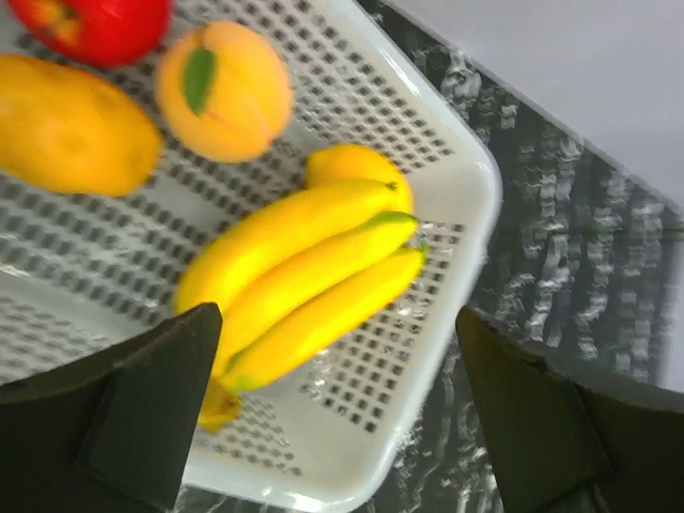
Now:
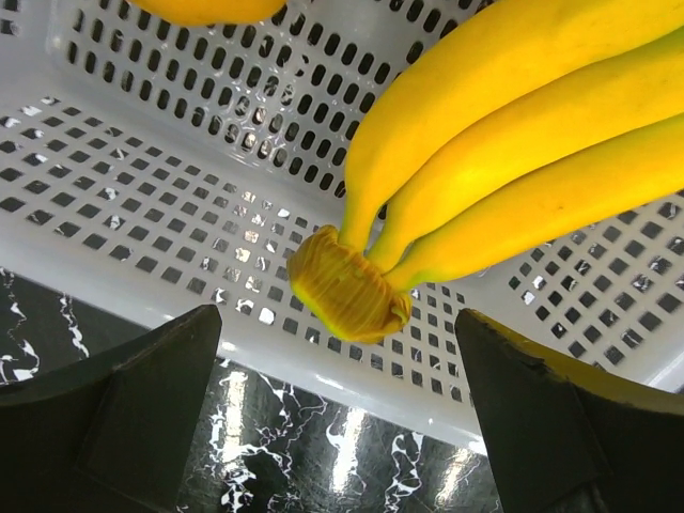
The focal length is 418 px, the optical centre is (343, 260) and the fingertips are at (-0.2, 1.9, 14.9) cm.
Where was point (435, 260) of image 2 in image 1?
[250, 368]
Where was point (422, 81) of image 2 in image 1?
[235, 244]
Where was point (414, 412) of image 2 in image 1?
[255, 484]
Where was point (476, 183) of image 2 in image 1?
[273, 309]
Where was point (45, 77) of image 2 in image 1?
out of view
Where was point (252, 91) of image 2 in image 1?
[91, 246]
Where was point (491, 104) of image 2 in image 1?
[281, 256]
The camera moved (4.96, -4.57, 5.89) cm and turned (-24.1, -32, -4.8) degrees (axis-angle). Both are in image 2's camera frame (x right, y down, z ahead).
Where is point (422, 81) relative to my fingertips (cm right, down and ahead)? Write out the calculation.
Match in image 1: (235, 244)
Lens distortion: small
Without the rotation = (235, 244) rotated by (24.1, 32, 4.8) degrees = (491, 47)
Parallax in x = 491 - 422 = 69 px
Pixels from centre = 491 - 343 = 148 px
Depth = (focal length * move right - pixels from centre * move ahead) / parallax = (418 * 4.96 - 148 * 5.89) / 69 = (2073.28 - 871.72) / 69 = 1201.56 / 69 = 17.4 cm
Right of the camera = (x - centre x) * depth / focal length = (422 - 343) * 17.4 / 418 = 3.3 cm
Down from the camera = (y - centre y) * depth / focal length = (81 - 260) * 17.4 / 418 = -7.5 cm
From the fingertips = (right, down, depth) - fingertips = (3.3, -7.5, 17.4) - (-0.2, 1.9, 14.9) = (3.5, -9.4, 2.5) cm
Is that point where the fingertips would close? no
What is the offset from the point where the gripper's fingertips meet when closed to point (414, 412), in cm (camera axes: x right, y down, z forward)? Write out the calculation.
Match in image 1: (255, 484)
Lens distortion: small
Without the rotation = (255, 484) rotated by (24.1, 32, 4.8) degrees = (485, 292)
Parallax in y = 292 - 412 = -120 px
Pixels from centre = 292 - 260 = 32 px
Depth = (focal length * move down - pixels from centre * move ahead) / parallax = (418 * (-4.57) - 32 * 5.89) / (-120) = (-1910.26 - 188.48) / (-120) = -2098.74 / (-120) = 17.5 cm
Right of the camera = (x - centre x) * depth / focal length = (414 - 343) * 17.5 / 418 = 3.0 cm
Down from the camera = (y - centre y) * depth / focal length = (412 - 260) * 17.5 / 418 = 6.4 cm
From the fingertips = (right, down, depth) - fingertips = (3.0, 6.4, 17.5) - (-0.2, 1.9, 14.9) = (3.2, 4.5, 2.6) cm
Is that point where the fingertips would close? no
